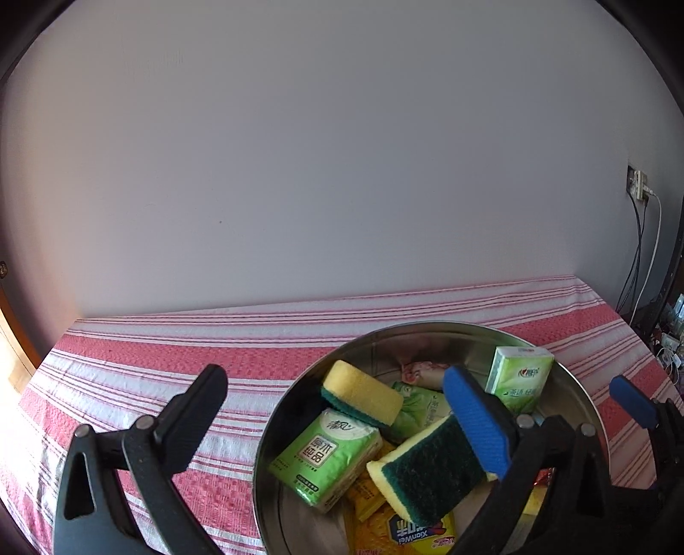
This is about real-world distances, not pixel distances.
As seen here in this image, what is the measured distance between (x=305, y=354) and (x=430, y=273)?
0.791 ft

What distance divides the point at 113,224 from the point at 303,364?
39.7 cm

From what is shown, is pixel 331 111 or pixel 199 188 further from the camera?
pixel 199 188

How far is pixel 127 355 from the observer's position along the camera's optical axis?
306 millimetres

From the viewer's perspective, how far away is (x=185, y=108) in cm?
24.6

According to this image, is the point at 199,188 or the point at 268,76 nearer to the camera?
the point at 268,76

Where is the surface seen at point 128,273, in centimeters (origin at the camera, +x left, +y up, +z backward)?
(37.4, 3.3, -37.0)

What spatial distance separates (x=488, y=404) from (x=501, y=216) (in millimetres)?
394

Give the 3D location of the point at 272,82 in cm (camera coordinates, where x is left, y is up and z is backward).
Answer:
(7.6, 26.2, -24.4)

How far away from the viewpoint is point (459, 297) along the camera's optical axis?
15.09 inches

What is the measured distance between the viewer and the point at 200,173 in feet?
0.987

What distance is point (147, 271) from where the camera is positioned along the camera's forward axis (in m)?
0.372

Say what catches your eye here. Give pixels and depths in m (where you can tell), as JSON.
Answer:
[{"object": "red-and-white striped cloth", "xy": [180, 354], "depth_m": 0.312}, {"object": "plain pale wall", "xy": [325, 154], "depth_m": 0.304}, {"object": "printed label", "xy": [327, 455]}]

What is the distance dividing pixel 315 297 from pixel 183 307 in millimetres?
240

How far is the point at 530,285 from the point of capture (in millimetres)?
393

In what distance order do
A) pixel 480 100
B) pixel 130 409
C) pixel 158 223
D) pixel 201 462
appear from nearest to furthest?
pixel 201 462, pixel 130 409, pixel 480 100, pixel 158 223

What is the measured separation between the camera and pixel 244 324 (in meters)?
0.364

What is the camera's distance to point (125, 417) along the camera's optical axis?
8.35 inches
